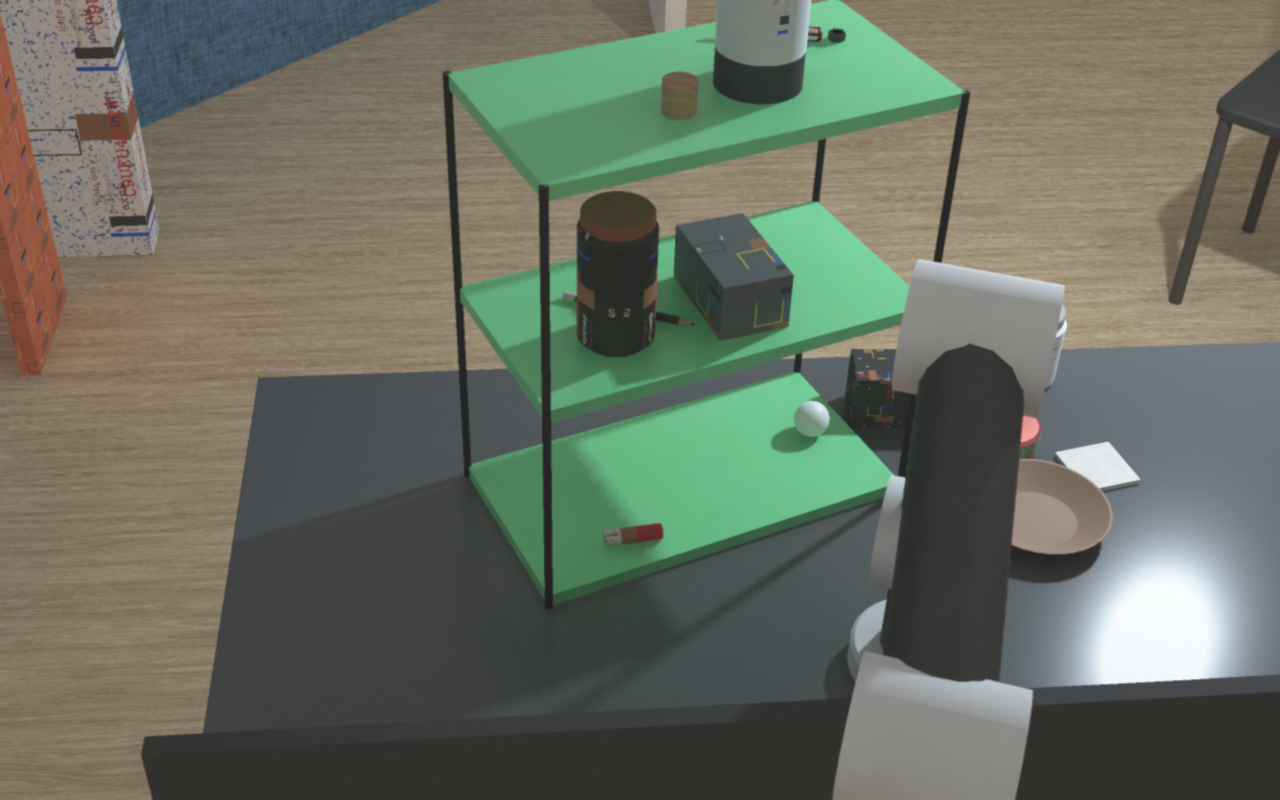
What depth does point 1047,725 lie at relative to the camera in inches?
56.31

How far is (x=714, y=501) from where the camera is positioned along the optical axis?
182.6cm

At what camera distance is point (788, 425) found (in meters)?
1.939

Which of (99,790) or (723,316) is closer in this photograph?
(723,316)

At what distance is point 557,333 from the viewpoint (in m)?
1.648

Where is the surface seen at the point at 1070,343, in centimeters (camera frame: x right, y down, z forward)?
(87.2, -11.4, 322.5)

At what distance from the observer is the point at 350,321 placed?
3.219 m

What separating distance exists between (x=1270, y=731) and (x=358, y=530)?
0.969 metres

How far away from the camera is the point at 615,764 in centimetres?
140.7

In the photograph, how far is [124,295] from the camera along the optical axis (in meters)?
3.270

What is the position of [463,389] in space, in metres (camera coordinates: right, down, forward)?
(-0.198, -0.012, 1.791)

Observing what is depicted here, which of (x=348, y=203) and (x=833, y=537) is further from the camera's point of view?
(x=348, y=203)

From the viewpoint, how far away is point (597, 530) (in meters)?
1.783

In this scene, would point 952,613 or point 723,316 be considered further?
point 723,316

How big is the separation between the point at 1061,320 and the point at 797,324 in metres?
0.468

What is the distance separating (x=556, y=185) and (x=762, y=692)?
0.571m

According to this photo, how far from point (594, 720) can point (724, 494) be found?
1.647 feet

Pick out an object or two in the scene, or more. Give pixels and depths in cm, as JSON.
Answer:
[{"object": "cylinder", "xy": [679, 95], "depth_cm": 147.6}, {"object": "ball", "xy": [811, 419], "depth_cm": 189.5}]
